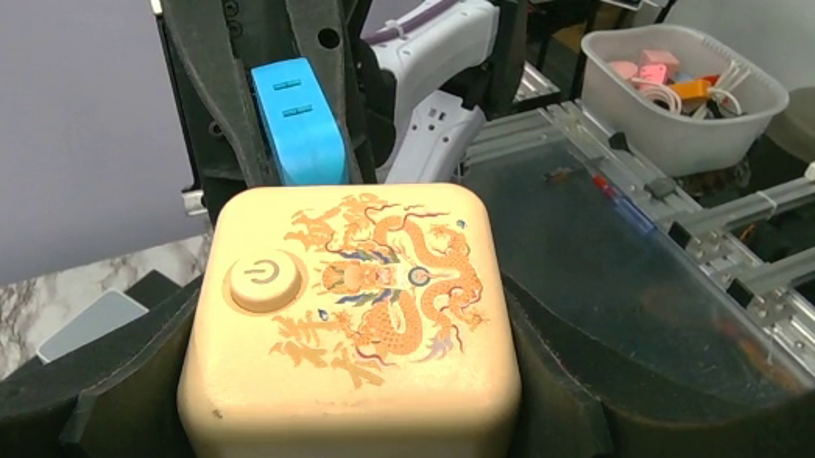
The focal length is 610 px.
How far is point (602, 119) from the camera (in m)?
1.147
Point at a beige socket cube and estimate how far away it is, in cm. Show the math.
Position in the image: (351, 337)
Opposite edges: (183, 368), (517, 362)
Span in pixels = sqrt((517 - 183)^2 + (368 - 362)^2) = 334 px
Real span: about 5.5 cm
Depth = focal length * real span / span in pixels = 610 * 5.5 / 334 = 10.0 cm
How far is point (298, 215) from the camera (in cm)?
12.3
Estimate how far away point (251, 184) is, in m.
0.182
